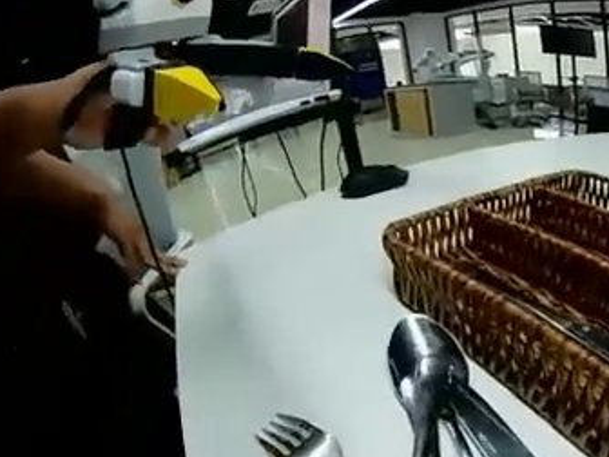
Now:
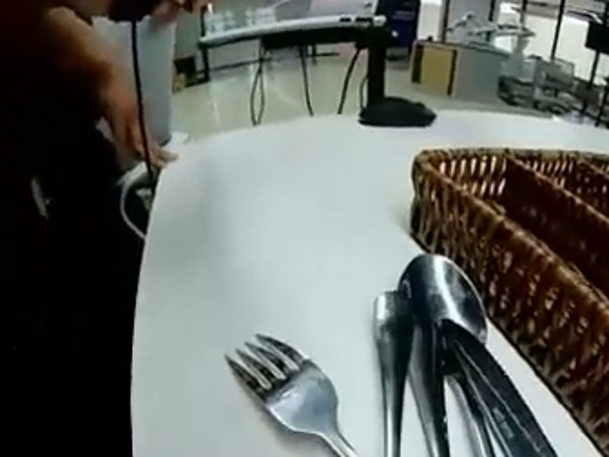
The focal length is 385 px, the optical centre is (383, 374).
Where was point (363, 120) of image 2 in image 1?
[344, 194]
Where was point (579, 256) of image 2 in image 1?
[545, 280]
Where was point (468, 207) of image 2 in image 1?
[430, 268]
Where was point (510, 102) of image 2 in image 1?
[490, 126]
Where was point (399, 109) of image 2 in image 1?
[375, 176]
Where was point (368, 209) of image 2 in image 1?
[359, 282]
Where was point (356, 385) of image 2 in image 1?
[361, 439]
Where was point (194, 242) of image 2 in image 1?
[217, 339]
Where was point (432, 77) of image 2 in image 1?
[410, 121]
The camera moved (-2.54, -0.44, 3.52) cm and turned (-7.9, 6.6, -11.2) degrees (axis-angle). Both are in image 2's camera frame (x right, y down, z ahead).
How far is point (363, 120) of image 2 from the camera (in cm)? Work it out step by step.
Same point in image 1: (344, 194)
Lens distortion: too large to triangulate
Depth by eye ≈ 41.4 cm
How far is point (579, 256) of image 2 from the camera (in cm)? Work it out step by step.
Same point in image 1: (545, 280)
Lens distortion: too large to triangulate
Depth by eye ≈ 21.8 cm
